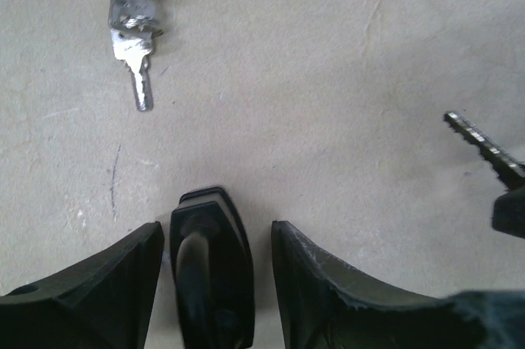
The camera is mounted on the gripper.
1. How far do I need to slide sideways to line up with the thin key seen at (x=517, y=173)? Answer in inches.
4.1 right
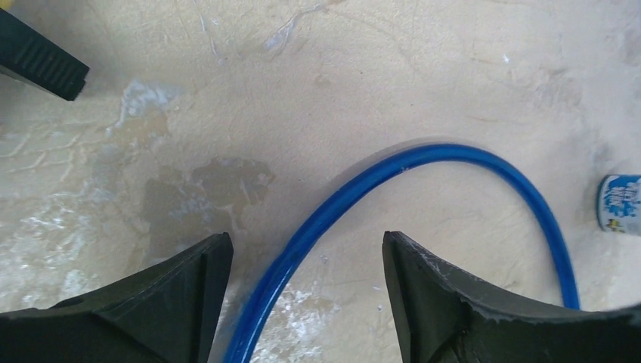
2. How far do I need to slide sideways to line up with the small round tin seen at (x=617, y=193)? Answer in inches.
12.2 right
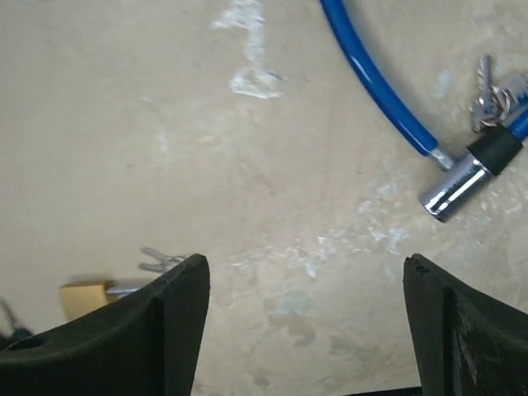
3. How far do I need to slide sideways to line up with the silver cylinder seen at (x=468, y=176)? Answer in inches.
3.5 right
